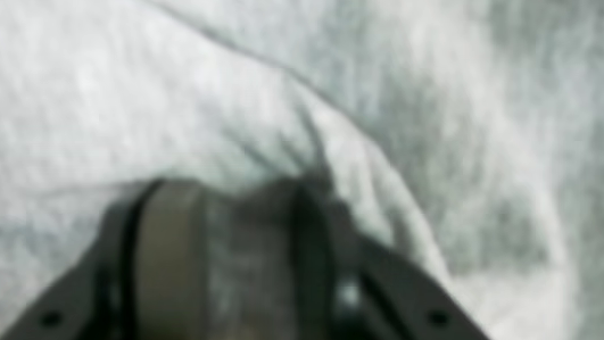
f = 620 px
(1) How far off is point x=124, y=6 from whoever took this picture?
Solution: approximately 10.4 cm
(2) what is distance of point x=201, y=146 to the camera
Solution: approximately 10.1 cm
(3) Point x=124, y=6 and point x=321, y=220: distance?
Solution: approximately 4.8 cm
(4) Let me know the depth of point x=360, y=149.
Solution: approximately 10.0 cm
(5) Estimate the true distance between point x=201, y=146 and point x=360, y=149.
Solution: approximately 2.5 cm
